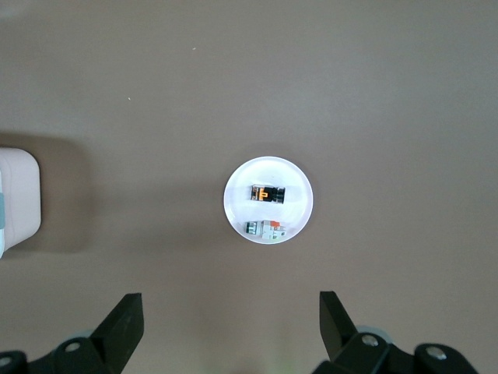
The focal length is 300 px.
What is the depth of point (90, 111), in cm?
62.6
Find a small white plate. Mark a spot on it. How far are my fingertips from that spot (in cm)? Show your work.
Where the fingertips would meet: pixel (230, 298), depth: about 16.4 cm
Small white plate: pixel (275, 171), depth: about 62.9 cm
Ahead = object depth - fingertip depth = 62.9 - 16.4 = 46.5 cm
Right of the fingertips: about 6.3 cm
Down from the fingertips: about -9.4 cm
Distance = sqrt(ahead^2 + right^2 + down^2) = sqrt(46.5^2 + 6.3^2 + (-9.4)^2) = 47.9 cm
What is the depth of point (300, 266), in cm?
66.2
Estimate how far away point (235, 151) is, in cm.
62.9
